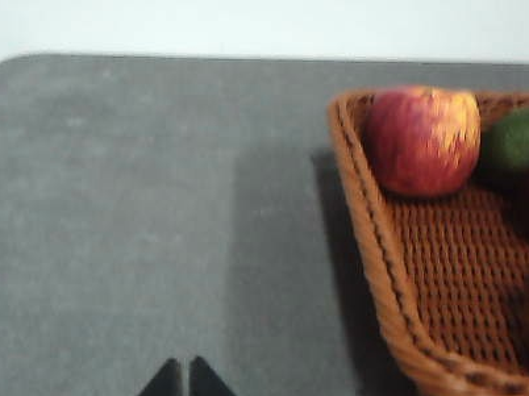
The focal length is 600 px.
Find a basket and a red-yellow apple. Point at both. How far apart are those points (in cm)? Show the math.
Basket: pixel (446, 263), depth ~ 33.4 cm
Red-yellow apple: pixel (420, 129), depth ~ 35.8 cm
Offset in the image plane ~ 7.9 cm
Depth offset = 35.8 - 33.4 = 2.4 cm
Distance = sqrt(offset in the image plane**2 + depth offset**2) = sqrt(7.9**2 + 2.4**2) = 8.3 cm
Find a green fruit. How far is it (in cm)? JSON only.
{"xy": [525, 136], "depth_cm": 37.2}
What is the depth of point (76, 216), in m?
0.399
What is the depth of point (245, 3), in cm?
67.6
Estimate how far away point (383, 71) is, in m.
0.659
